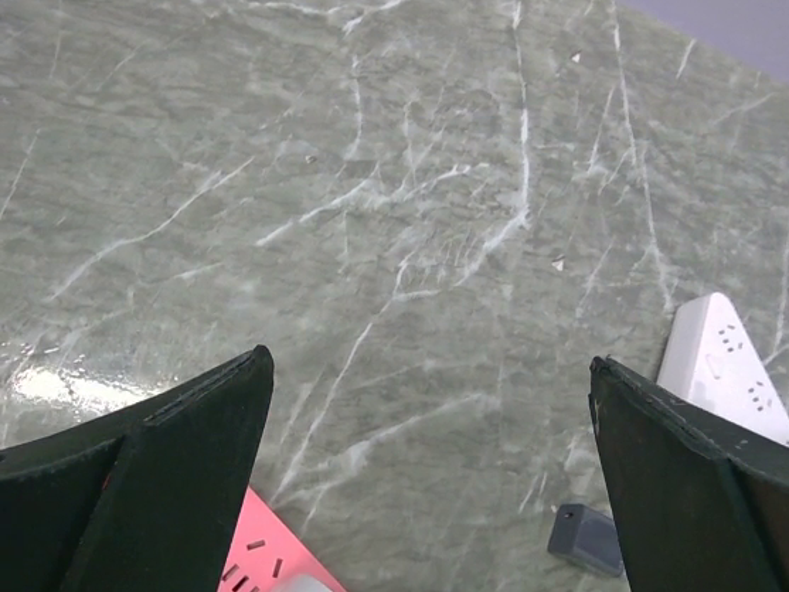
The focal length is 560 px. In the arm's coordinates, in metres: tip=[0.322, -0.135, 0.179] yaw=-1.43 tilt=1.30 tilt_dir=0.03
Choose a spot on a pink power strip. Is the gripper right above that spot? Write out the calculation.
Pink power strip: at (254, 581)
Going straight down, the gripper lands at: (322, 446)
Gap right in the image ~ -0.027 m
Gap up in the image ~ -0.062 m
Image right, in the arm's axes = (cos(yaw), sin(yaw)) = (cos(-1.43), sin(-1.43)) = (0.140, -0.990)
Image up, in the arm's axes = (-sin(yaw), cos(yaw)) = (0.990, 0.140)
Move = gap right * image right + gap up * image up = -0.027 * (0.140, -0.990) + (-0.062) * (0.990, 0.140) = (-0.065, 0.018) m
Goal = tip + move = (0.322, -0.135) + (-0.065, 0.018) = (0.257, -0.117) m
Distance to move = sqrt((-0.065)**2 + 0.018**2) = 0.067 m
Lined up (within 0.02 m)? 0.067 >= 0.02, so no
